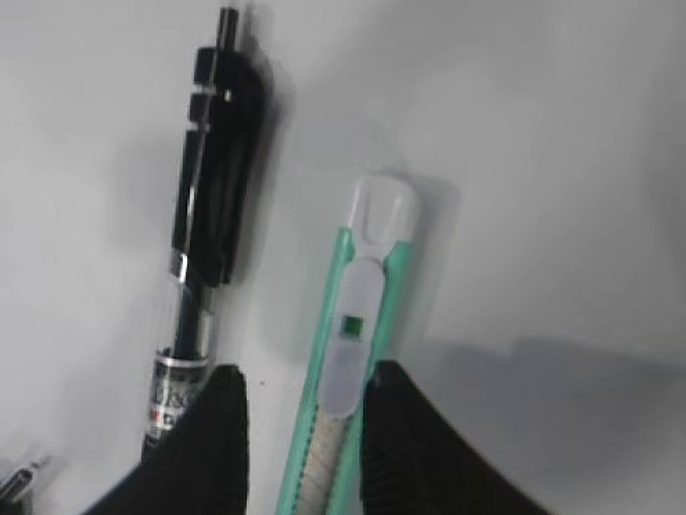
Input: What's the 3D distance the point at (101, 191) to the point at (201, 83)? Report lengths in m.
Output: 0.035 m
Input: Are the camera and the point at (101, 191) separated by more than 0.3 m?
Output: no
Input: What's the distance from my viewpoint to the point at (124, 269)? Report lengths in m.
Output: 0.153 m
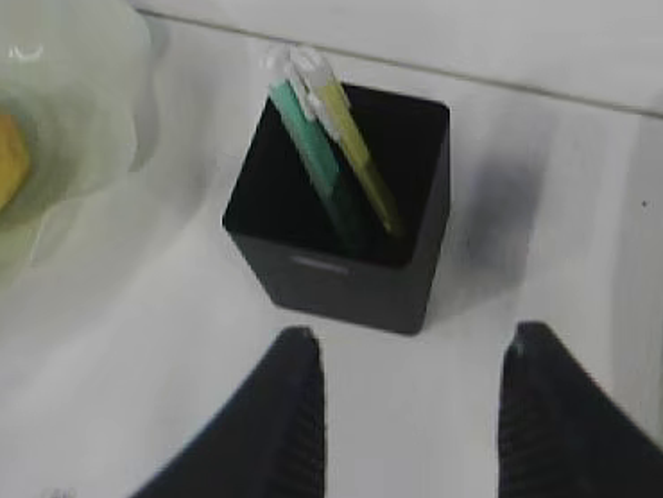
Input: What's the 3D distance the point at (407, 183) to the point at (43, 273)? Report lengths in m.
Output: 0.190 m
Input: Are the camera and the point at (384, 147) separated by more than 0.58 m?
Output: no
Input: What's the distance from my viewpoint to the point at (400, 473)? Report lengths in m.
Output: 0.399 m
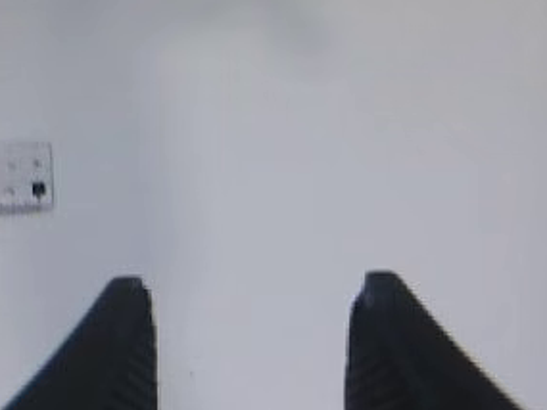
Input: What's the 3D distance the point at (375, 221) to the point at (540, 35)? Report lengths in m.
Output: 0.103 m
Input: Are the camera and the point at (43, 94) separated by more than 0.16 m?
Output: yes
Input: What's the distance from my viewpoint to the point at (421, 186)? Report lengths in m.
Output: 0.387 m
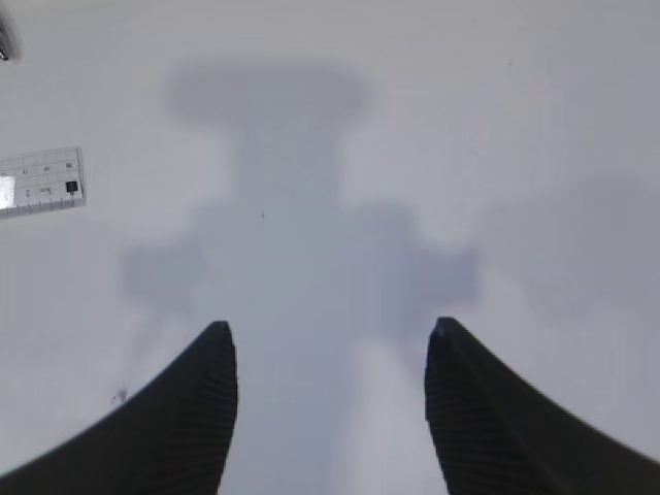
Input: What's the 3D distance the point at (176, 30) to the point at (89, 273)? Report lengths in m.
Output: 0.126 m
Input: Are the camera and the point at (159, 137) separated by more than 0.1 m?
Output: yes
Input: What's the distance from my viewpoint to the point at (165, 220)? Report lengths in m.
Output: 0.241 m
